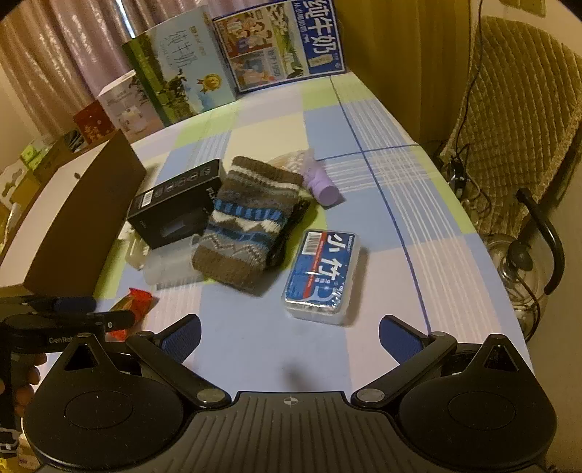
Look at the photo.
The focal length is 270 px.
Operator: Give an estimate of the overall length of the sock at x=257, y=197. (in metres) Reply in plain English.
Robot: The true length of the sock at x=257, y=197, not its pixel size, is 0.138 m.
